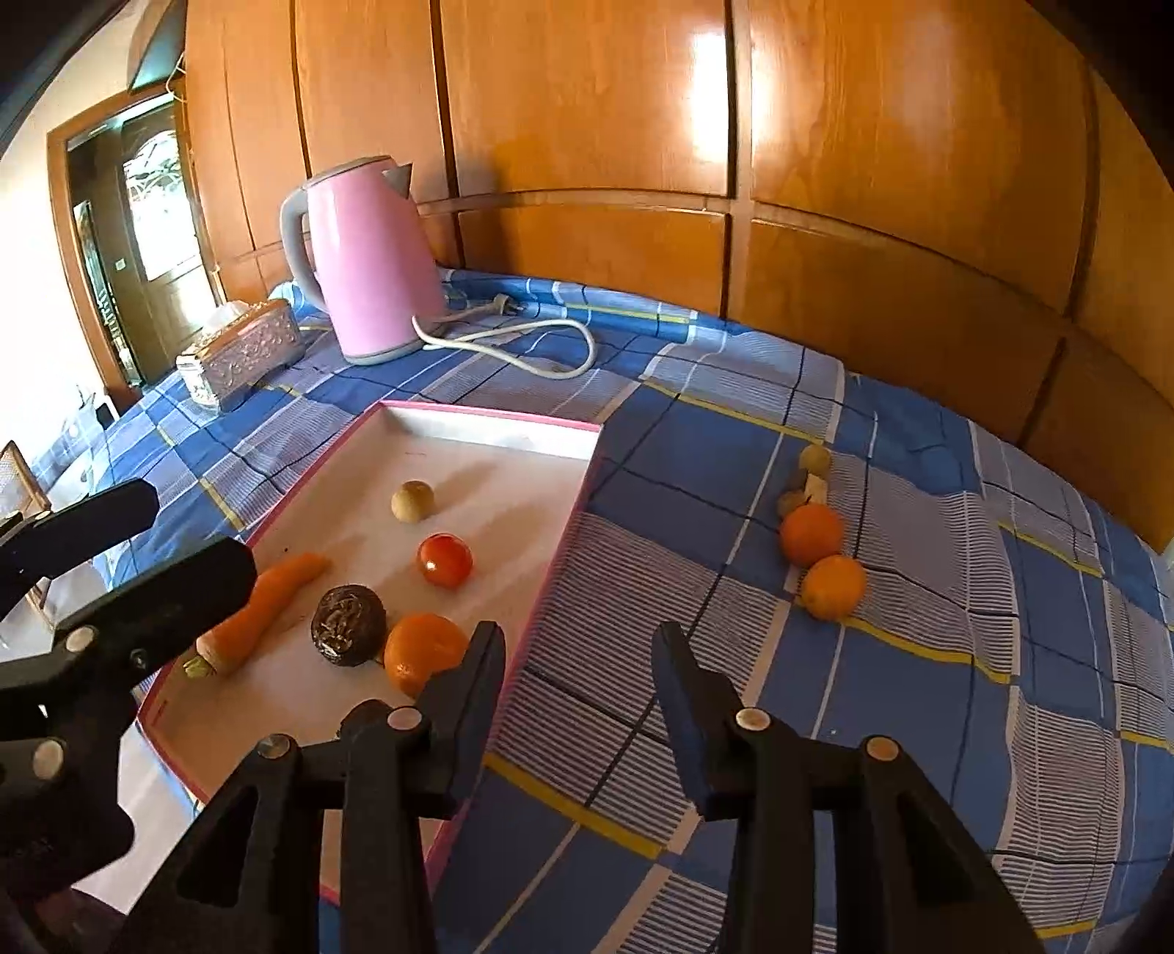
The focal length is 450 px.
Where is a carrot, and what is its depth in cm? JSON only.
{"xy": [261, 610], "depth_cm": 20.6}
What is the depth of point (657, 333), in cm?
48.4
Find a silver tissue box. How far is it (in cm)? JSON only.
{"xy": [237, 353], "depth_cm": 43.8}
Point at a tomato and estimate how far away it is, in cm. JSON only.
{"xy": [445, 561], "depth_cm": 22.8}
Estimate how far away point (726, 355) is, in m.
0.41
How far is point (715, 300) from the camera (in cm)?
44.5
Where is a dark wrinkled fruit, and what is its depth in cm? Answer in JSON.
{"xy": [348, 624], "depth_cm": 19.6}
